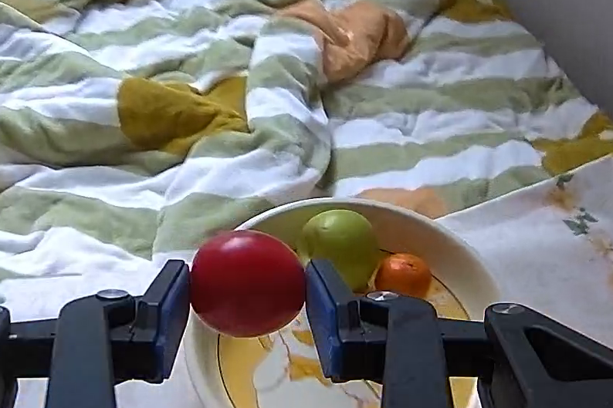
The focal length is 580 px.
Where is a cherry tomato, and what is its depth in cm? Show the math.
Location: (246, 281)
Endpoints: (247, 230), (247, 336)
Apparent size = 336 - 230 = 106 px
Physical size: about 2.6 cm
Distance = focal length * physical size / apparent size = 580 * 2.6 / 106 = 14.2 cm
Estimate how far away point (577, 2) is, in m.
1.011
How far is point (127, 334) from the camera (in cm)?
10.3
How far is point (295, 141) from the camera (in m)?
0.639
